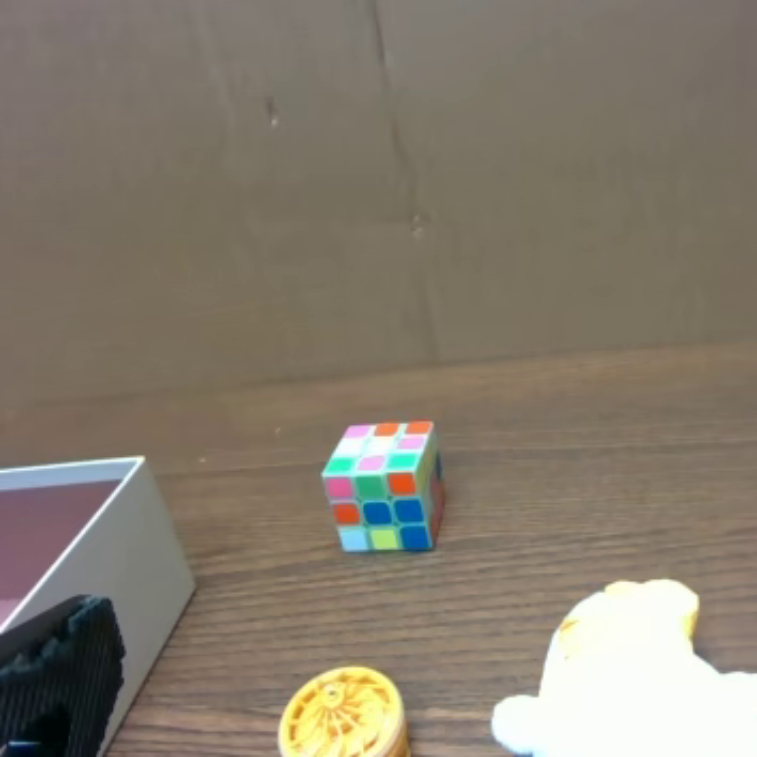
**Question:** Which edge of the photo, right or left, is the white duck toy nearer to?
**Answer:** Right

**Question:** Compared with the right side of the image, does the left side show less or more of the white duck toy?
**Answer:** Less

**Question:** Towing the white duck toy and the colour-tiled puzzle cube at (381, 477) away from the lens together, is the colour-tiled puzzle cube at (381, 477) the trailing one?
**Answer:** No

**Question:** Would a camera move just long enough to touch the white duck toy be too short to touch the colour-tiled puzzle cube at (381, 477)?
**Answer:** Yes

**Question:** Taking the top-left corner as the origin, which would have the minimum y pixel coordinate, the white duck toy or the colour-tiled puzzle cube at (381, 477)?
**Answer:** The colour-tiled puzzle cube

